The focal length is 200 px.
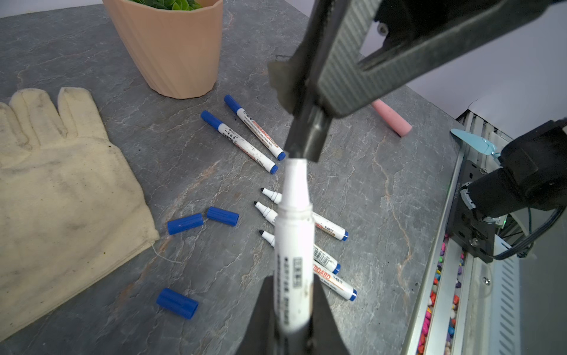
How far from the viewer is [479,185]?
1.081ft

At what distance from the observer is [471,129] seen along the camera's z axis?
49.7 centimetres

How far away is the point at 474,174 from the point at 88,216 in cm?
59.7

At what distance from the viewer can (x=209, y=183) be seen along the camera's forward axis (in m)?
0.255

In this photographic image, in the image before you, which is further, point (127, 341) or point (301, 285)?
point (127, 341)

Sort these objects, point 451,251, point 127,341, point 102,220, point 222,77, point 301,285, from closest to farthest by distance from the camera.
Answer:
point 301,285
point 127,341
point 102,220
point 451,251
point 222,77

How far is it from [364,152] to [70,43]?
0.505 m

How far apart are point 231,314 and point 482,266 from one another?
358 millimetres

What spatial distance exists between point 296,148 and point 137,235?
0.684 feet

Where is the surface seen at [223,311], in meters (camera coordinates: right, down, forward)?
(-0.062, 0.124, 0.194)

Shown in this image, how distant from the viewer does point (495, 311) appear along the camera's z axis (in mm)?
265

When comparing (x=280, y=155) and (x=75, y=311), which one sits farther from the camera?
(x=280, y=155)

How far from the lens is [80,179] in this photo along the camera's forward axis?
211 millimetres

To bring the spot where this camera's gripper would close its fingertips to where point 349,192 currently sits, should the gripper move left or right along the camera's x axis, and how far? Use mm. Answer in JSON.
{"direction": "right", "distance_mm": 95}

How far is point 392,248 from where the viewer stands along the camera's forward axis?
0.896 ft

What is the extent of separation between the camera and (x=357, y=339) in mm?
209

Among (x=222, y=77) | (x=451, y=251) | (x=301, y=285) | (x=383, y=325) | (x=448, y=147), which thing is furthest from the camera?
(x=448, y=147)

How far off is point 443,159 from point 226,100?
427mm

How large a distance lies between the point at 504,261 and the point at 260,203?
38.7cm

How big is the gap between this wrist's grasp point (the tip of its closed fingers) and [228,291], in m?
0.137

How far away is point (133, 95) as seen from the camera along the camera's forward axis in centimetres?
29.3

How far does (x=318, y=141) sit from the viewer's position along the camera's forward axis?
0.226 ft

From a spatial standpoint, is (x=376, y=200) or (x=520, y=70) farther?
(x=520, y=70)

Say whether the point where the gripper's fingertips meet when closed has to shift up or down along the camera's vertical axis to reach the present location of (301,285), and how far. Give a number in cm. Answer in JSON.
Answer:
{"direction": "up", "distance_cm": 1.7}

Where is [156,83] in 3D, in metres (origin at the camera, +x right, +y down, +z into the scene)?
(-0.184, -0.119, 0.280)

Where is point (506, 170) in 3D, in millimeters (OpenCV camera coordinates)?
(331, -5, 301)

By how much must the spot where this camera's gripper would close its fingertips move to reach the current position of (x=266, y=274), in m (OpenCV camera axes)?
(-0.022, 0.052, 0.125)
